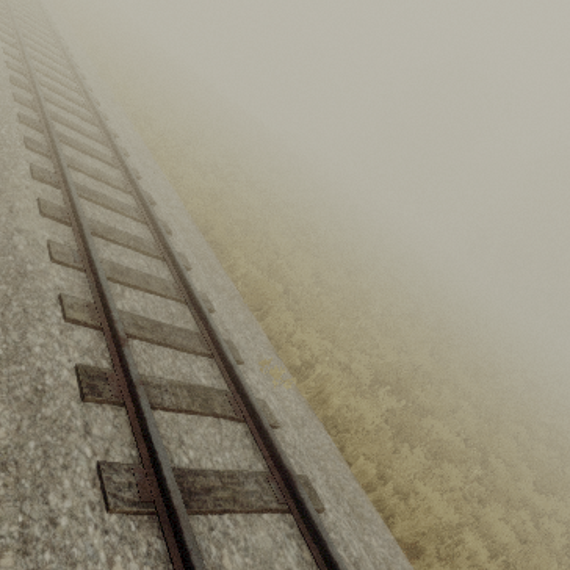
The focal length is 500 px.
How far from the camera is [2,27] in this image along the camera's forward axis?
42.7ft

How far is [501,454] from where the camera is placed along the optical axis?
11.7 meters

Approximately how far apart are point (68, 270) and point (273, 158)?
24.8 meters

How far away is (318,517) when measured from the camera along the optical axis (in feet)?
15.1

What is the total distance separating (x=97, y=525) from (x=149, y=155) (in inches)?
440

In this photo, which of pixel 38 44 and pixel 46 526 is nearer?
pixel 46 526

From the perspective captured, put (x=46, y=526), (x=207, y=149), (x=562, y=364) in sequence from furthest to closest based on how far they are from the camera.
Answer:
1. (x=562, y=364)
2. (x=207, y=149)
3. (x=46, y=526)

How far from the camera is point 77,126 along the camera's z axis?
33.5ft

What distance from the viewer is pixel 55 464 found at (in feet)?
11.4

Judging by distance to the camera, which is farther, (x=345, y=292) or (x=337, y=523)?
(x=345, y=292)

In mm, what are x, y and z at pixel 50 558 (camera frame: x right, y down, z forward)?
(-1504, 1758, 2948)

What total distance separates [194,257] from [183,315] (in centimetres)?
253

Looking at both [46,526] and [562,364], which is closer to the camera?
[46,526]

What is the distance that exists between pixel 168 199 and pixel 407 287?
48.2 feet

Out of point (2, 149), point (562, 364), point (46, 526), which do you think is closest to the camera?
point (46, 526)

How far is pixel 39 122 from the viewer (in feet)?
29.2

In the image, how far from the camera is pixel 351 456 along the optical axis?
7.30 m

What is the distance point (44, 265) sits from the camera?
17.8ft

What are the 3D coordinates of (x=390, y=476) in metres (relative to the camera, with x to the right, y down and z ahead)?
(1.59, 2.97, 7.79)
